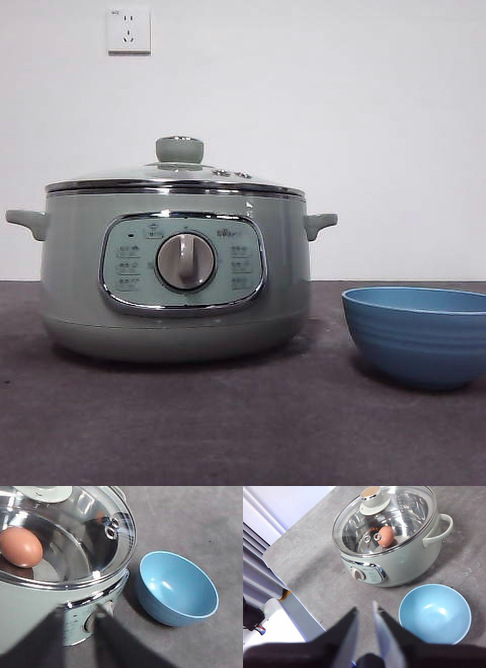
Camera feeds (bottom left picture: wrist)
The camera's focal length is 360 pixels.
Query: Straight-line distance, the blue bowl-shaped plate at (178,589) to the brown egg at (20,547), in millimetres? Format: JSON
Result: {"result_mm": 259}
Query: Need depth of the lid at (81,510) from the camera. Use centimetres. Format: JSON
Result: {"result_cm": 47.5}
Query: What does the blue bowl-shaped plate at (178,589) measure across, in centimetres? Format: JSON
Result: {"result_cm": 11.4}
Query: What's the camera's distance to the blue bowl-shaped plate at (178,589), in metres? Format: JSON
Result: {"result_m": 0.542}
